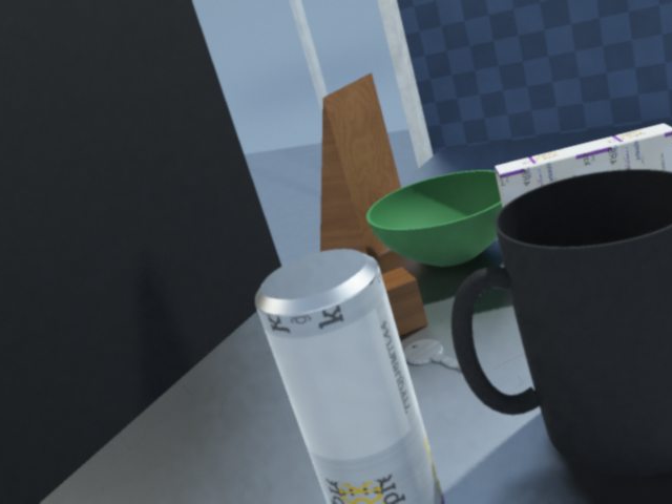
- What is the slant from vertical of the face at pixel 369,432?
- 0°
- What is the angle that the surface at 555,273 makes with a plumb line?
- 0°
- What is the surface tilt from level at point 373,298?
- 90°
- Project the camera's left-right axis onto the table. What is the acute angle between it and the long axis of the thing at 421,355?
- 64°
